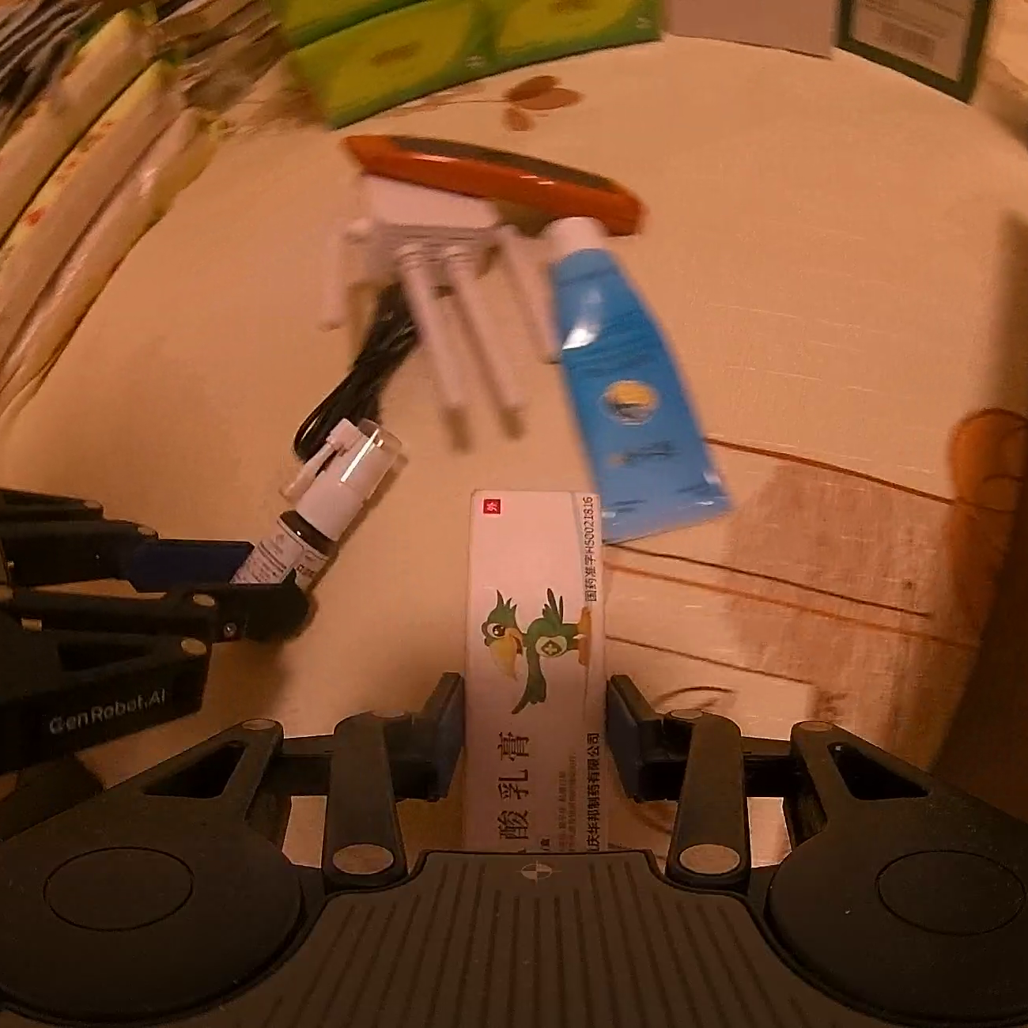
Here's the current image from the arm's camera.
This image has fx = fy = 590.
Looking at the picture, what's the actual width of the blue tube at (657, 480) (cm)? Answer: Approx. 4.0cm.
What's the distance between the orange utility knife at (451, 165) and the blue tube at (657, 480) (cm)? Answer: Approx. 17.0cm.
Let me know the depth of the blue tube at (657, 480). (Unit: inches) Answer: Approx. 7.9in.
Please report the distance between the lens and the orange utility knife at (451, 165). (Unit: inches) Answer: Approx. 8.8in.
